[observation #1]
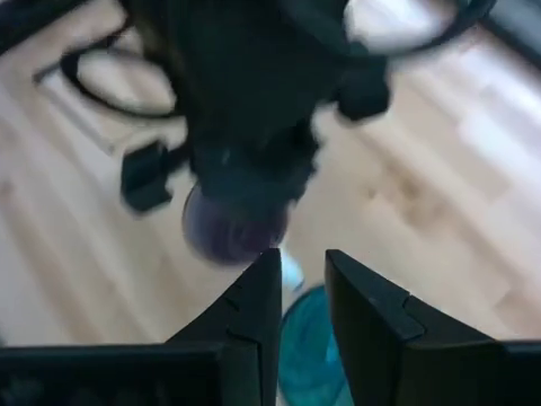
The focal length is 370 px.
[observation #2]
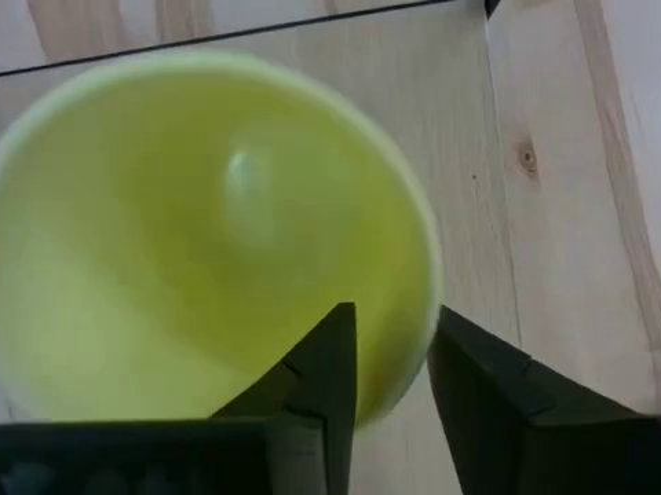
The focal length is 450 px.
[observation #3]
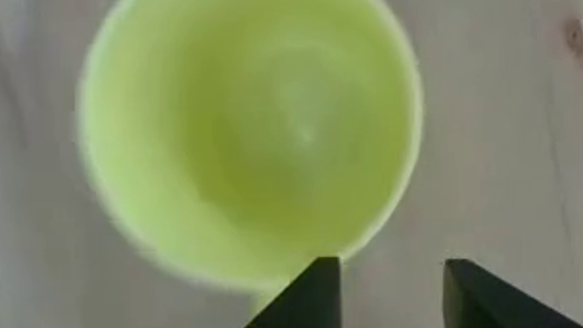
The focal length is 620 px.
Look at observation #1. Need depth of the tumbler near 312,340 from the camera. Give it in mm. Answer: 360 mm
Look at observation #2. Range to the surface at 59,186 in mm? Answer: 110 mm
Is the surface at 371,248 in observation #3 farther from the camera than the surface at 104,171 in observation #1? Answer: no
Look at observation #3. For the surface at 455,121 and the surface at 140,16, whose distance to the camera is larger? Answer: the surface at 455,121
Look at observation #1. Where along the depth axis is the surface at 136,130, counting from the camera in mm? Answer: 501 mm
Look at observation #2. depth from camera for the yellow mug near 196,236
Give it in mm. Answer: 143 mm
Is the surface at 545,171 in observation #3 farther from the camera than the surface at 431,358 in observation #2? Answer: yes
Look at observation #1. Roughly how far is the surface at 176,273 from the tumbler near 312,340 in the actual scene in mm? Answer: 179 mm
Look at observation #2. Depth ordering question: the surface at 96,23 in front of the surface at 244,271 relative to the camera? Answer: no
